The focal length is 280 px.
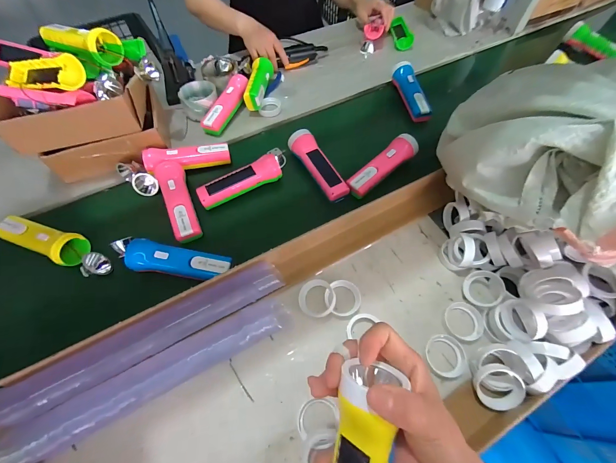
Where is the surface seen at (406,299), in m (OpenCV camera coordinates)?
(0.152, 0.105, 0.442)

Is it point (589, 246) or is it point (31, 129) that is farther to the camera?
point (31, 129)

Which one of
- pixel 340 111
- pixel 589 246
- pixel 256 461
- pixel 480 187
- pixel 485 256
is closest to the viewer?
pixel 589 246

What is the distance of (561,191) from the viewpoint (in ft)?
1.111

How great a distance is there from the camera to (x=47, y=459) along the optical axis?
33.0cm

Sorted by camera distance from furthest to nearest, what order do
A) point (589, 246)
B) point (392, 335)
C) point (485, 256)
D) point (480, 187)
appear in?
point (485, 256), point (480, 187), point (589, 246), point (392, 335)

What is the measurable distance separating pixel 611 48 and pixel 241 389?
4.037ft

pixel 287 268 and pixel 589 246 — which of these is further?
pixel 287 268

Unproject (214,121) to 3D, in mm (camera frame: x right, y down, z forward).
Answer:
(-200, -234, 607)

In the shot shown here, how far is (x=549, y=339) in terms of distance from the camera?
37.5cm

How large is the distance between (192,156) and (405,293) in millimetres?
462

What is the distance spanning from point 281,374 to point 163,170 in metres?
0.409

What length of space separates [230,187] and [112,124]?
0.232m

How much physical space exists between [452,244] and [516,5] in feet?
2.719

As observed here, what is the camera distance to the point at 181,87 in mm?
644

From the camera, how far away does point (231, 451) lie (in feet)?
1.140

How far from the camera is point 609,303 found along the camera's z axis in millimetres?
389

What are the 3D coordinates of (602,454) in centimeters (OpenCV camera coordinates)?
(79.2, 59.8, 76.5)

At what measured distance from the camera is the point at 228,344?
1.232 feet

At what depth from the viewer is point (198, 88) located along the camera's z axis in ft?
2.185

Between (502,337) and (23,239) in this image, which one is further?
(23,239)

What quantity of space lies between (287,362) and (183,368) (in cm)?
13.6

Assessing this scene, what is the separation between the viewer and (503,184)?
0.359 metres
